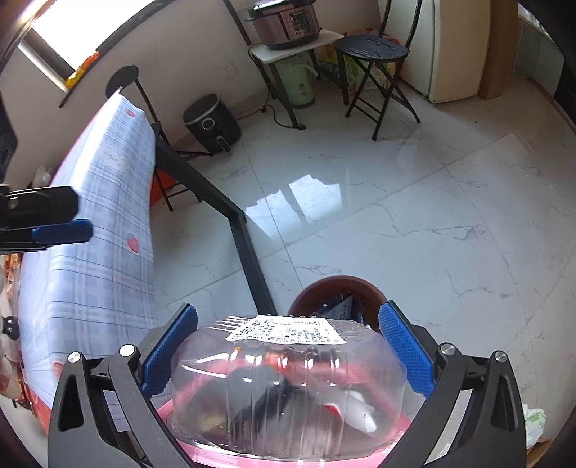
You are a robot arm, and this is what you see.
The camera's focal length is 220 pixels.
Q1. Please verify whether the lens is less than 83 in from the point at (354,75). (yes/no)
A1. Yes

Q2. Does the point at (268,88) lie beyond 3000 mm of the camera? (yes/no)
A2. No

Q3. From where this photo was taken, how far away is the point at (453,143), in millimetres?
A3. 779 mm

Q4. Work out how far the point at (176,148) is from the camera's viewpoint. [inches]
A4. 50.2 in

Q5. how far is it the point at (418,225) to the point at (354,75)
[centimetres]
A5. 84.2 cm

